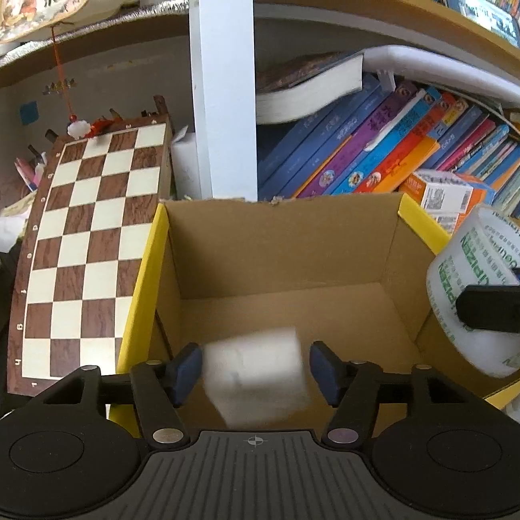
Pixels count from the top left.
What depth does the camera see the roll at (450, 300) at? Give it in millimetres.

111 mm

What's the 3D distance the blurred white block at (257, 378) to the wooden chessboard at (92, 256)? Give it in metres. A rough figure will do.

0.18 m

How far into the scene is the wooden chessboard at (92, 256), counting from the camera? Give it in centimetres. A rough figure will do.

22 cm

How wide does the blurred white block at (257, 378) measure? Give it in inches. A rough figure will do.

3 in

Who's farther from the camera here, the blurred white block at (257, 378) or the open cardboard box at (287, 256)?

The open cardboard box

